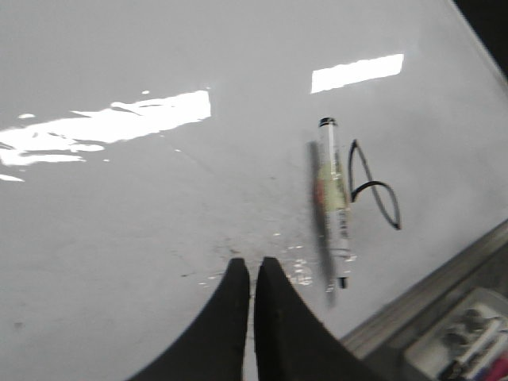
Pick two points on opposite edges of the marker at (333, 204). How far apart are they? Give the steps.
True span ≈ 12.9 cm
Opposite edges: (321, 119), (346, 285)
Span in the image = √((346 - 321)² + (285 - 119)²) = 168 px
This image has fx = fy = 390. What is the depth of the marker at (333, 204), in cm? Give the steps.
Depth = focal length · true span / span in the image = 390 · 12.9 / 168 = 29.9 cm
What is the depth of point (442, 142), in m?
0.429
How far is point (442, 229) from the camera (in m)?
0.369
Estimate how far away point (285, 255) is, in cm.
26.8
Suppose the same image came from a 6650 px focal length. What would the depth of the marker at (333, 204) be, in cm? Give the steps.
Depth = focal length · true span / span in the image = 6650 · 12.9 / 168 = 510.6 cm
